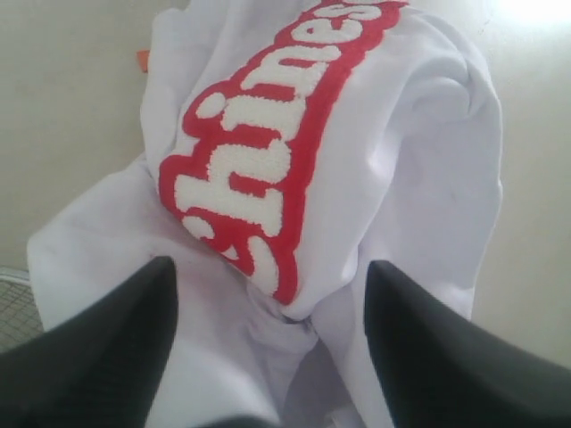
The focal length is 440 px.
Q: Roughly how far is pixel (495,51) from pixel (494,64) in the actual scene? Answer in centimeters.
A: ~1.5 centimeters.
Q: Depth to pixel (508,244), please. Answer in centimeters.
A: ~37.7 centimeters.
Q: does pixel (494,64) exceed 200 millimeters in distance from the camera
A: Yep.
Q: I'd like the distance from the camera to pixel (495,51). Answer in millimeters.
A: ~422 millimeters.
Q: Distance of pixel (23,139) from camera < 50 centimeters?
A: Yep.
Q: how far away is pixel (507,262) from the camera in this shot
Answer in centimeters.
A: ~37.2 centimeters.
